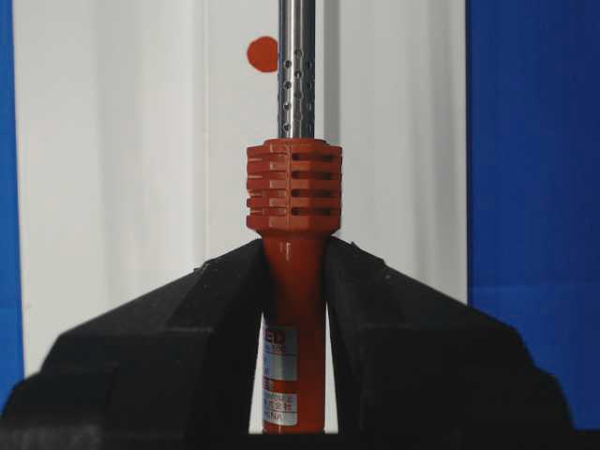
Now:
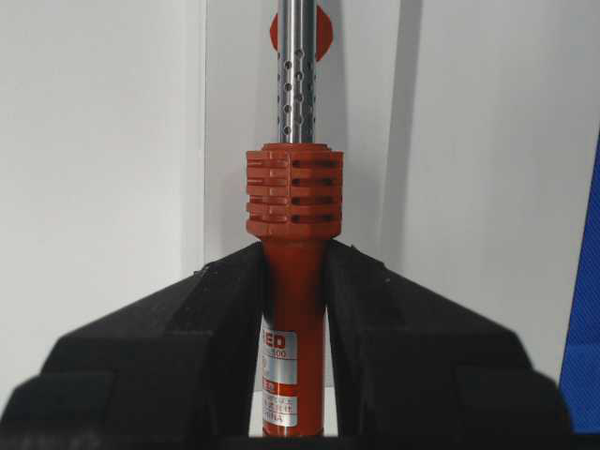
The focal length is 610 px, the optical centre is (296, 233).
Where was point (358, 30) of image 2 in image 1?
[316, 67]
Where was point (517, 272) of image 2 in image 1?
[438, 232]
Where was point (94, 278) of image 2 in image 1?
[147, 230]
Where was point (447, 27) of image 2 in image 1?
[373, 69]
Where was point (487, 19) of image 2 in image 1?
[397, 64]
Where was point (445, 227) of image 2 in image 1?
[384, 198]
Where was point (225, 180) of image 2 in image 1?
[236, 158]
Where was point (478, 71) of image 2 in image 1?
[396, 96]
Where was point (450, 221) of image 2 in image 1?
[387, 195]
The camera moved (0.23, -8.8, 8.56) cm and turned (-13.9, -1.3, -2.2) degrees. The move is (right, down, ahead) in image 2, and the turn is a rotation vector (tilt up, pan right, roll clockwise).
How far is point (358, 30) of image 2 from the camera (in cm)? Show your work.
In image 1: (316, 67)
Lens distortion: small
With the camera's turn undone = (316, 67) rotated by (13.9, 1.3, 2.2) degrees = (343, -106)
Disparity in y = -106 - 30 = -136 px
Pixels from centre = -106 - 233 = -339 px
Depth = (focal length * move down - pixels from centre * move ahead) / disparity = (610 * (-8.8) - (-339) * 8.56) / (-136) = (-5368 - (-2901.84)) / (-136) = -2466.16 / (-136) = 18.1 cm
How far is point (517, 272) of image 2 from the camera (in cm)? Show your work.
In image 1: (438, 232)
Lens distortion: small
With the camera's turn undone = (438, 232) rotated by (13.9, 1.3, 2.2) degrees = (460, 87)
Disparity in y = 87 - 272 = -185 px
Pixels from centre = 87 - 233 = -146 px
Depth = (focal length * move down - pixels from centre * move ahead) / disparity = (610 * (-8.8) - (-146) * 8.56) / (-185) = (-5368 - (-1249.76)) / (-185) = -4118.24 / (-185) = 22.3 cm
